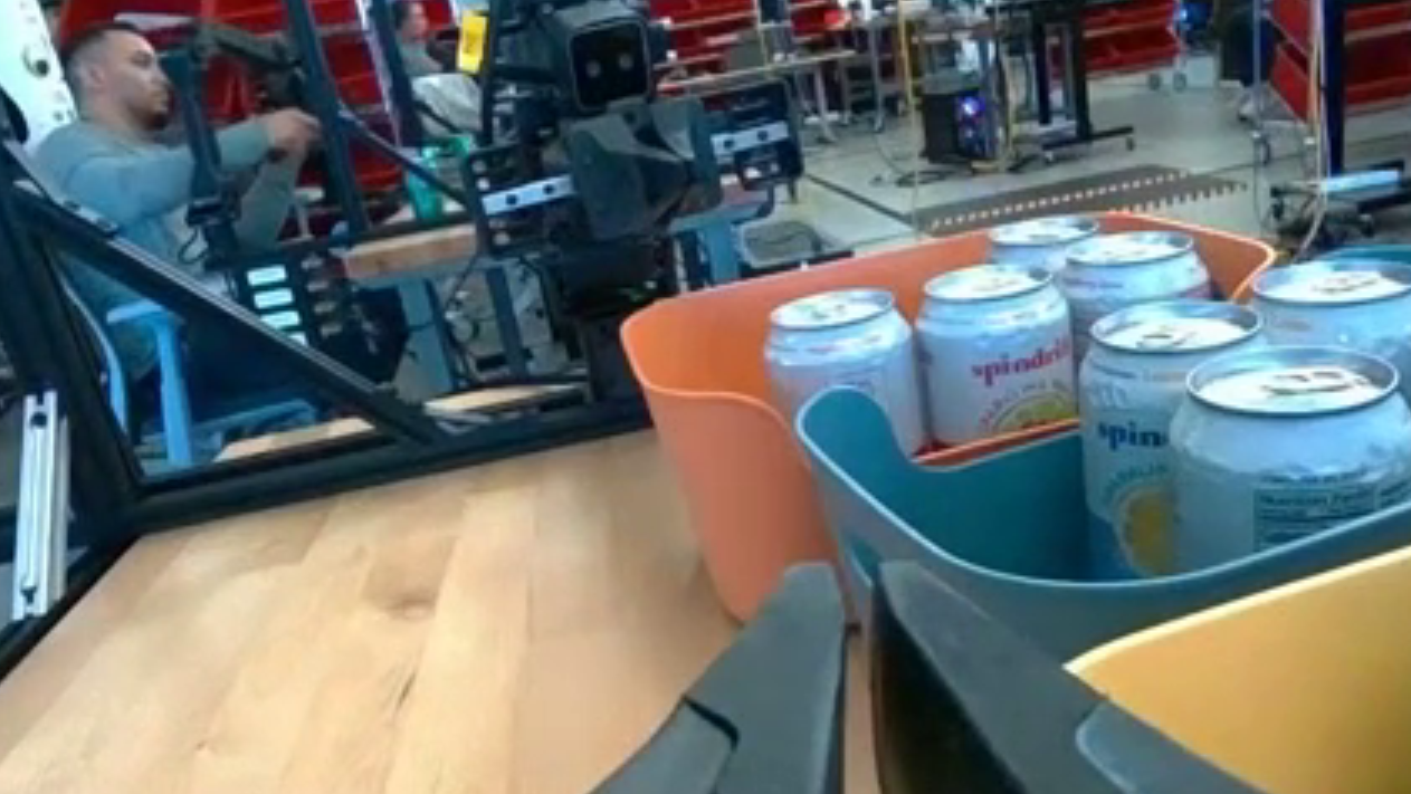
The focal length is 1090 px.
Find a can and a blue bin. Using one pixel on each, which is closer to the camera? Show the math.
Can: at (1288, 433), depth ≈ 29.9 cm
Blue bin: at (983, 517), depth ≈ 42.1 cm
Comparison: 29.9 < 42.1
Answer: can
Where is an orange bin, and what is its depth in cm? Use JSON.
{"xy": [695, 340], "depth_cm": 57.9}
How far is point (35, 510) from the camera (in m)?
0.629
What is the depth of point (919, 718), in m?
0.089
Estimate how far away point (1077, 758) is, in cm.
6.8
